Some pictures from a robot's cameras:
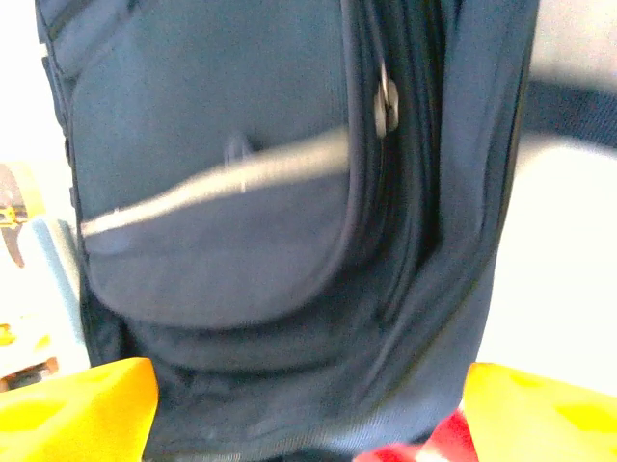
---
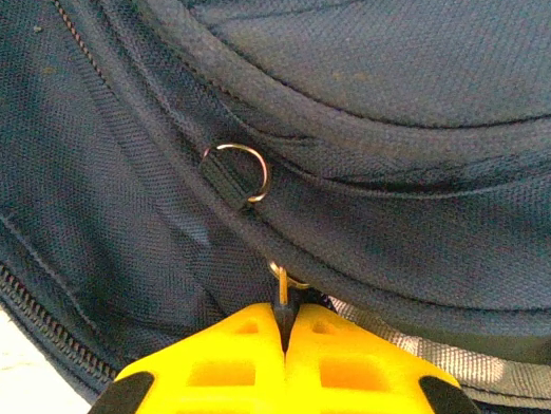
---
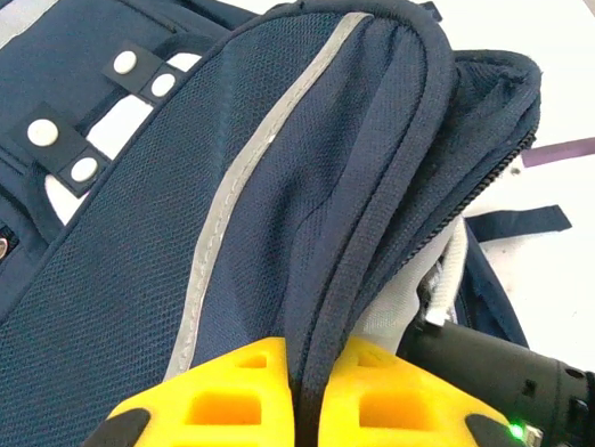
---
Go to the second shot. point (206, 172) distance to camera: 0.085 meters
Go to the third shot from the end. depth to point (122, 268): 0.238 meters
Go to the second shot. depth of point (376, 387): 0.068 meters
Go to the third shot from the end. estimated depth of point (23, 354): 0.534 meters
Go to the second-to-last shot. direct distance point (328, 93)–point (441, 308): 0.047 meters
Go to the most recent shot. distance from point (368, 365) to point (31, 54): 0.303 meters
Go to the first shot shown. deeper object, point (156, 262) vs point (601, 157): point (156, 262)
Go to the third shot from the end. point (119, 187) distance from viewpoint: 0.235 meters
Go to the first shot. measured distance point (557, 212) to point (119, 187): 0.234 meters
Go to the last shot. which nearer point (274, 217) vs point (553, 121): point (274, 217)
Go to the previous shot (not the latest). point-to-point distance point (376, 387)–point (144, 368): 0.038 meters
